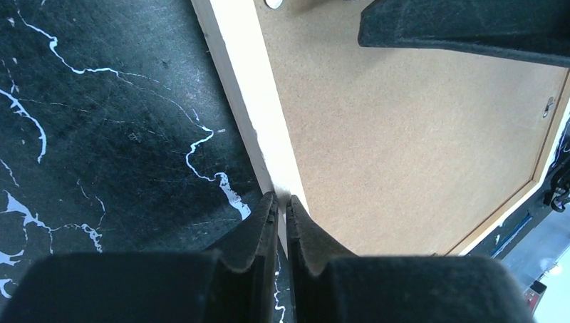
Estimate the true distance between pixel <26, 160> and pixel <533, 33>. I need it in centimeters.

Around 17.4 cm, point to point.

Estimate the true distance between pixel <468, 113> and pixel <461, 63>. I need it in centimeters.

Around 4.7 cm, point to point.

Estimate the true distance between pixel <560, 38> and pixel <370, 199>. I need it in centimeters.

Around 13.0 cm, point to point.

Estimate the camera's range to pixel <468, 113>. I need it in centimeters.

I'd estimate 23.0 cm.

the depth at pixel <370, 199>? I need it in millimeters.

The camera is 206 mm from pixel <370, 199>.

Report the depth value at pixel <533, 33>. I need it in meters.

Looks like 0.100 m.

